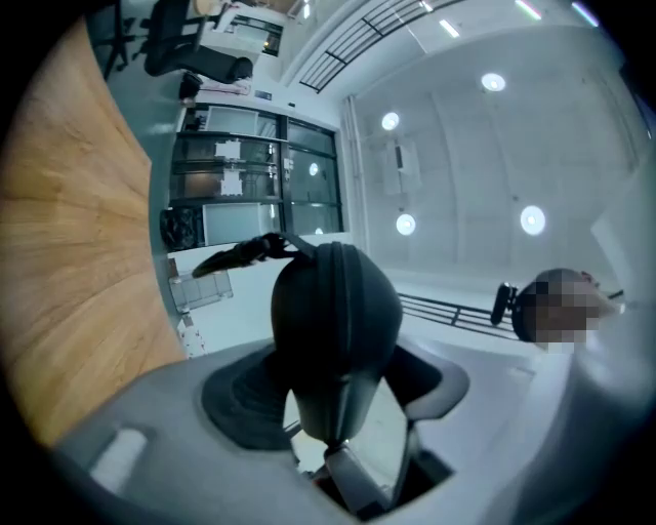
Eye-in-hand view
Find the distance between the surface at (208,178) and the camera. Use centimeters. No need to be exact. 239 cm
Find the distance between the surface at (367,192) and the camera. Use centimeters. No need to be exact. 449 cm
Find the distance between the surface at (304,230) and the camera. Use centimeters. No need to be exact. 397 cm
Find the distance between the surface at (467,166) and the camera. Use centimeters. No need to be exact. 273 cm
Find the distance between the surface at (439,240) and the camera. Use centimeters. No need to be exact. 356 cm
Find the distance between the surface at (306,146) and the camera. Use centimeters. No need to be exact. 368 cm
